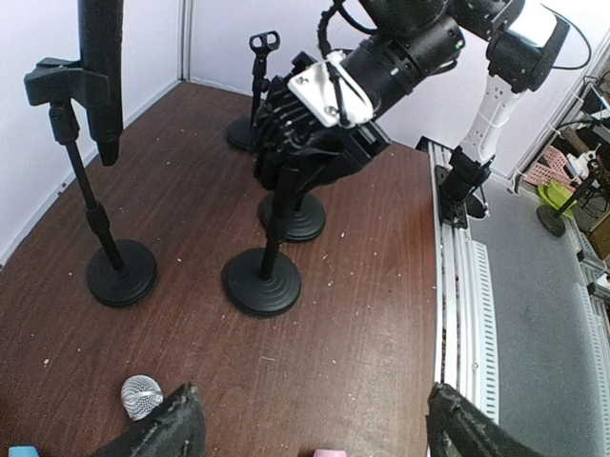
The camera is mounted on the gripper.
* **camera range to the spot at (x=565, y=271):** 0.65 meters
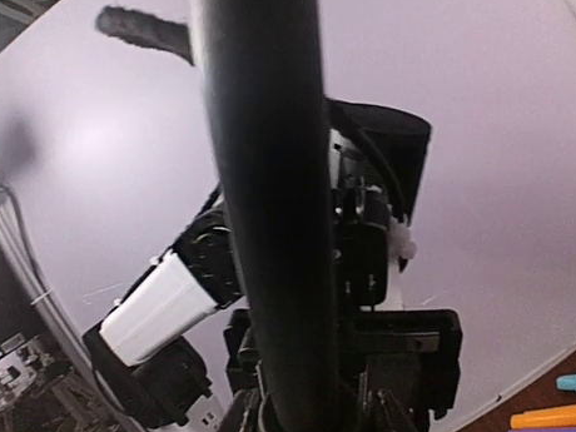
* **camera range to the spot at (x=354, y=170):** 0.12 meters
